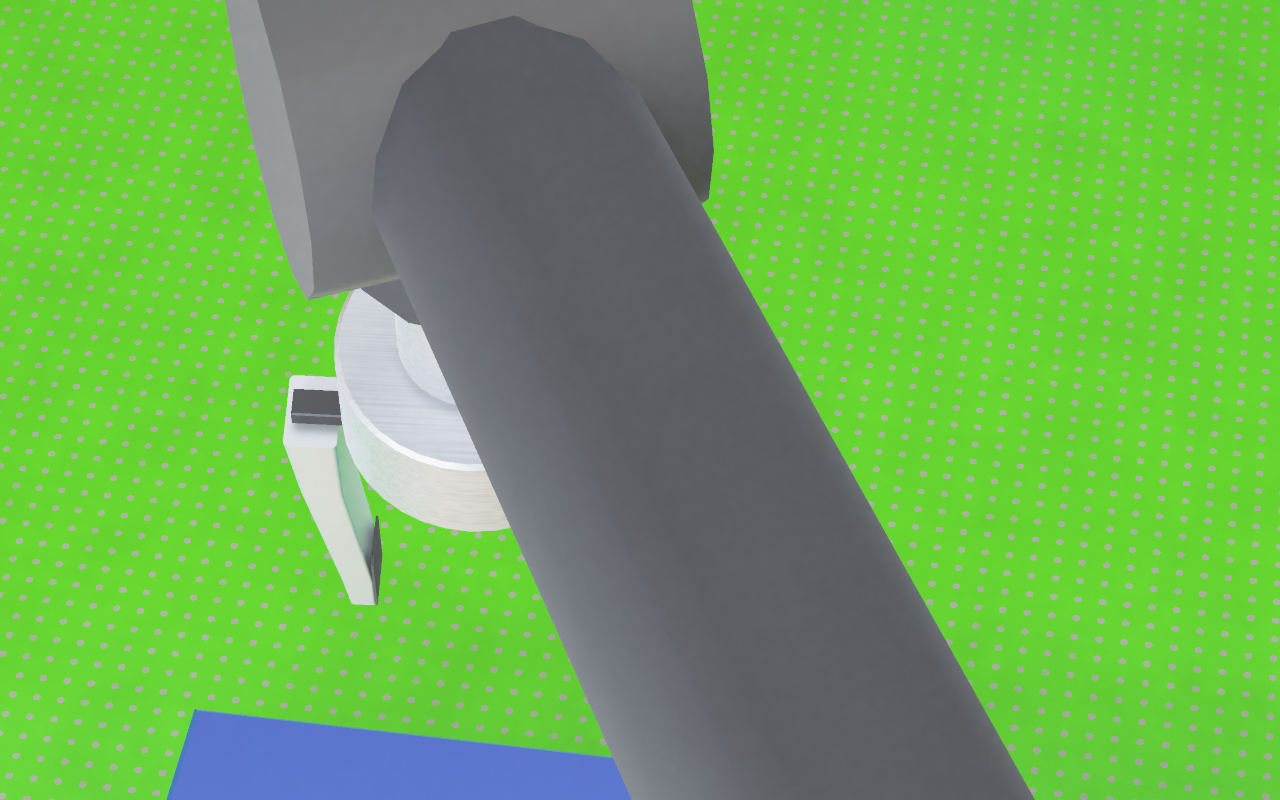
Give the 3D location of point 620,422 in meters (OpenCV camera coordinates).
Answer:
(-0.004, 0.005, 0.768)

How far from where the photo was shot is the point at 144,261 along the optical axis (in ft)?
8.899

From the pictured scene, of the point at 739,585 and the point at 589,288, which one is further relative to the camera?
the point at 589,288

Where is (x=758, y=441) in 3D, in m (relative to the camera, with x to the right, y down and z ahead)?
(0.025, 0.009, 0.760)

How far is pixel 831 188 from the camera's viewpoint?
2.749m

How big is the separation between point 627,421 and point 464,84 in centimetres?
12.7

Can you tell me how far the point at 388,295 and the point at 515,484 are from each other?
183 millimetres

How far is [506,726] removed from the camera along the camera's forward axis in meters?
2.402

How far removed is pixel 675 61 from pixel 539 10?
0.036 m

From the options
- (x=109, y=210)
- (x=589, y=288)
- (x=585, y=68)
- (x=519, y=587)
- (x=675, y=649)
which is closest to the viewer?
(x=675, y=649)

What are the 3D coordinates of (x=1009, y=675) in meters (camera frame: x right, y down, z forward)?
(0.246, 0.184, 2.422)

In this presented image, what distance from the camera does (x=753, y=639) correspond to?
2.346 ft

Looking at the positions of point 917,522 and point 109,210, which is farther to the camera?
point 109,210

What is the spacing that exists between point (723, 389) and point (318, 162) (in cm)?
14.6

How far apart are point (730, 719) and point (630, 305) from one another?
12.2cm

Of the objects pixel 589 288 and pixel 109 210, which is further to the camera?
pixel 109 210

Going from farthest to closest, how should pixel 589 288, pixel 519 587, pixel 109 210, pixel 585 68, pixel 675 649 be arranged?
pixel 109 210
pixel 519 587
pixel 585 68
pixel 589 288
pixel 675 649

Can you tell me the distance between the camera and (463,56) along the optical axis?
866 millimetres

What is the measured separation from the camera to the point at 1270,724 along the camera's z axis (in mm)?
2388

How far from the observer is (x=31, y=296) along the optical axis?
2690mm

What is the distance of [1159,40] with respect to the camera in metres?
2.856

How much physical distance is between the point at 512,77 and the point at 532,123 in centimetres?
1.9

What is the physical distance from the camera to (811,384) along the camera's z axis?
2609mm
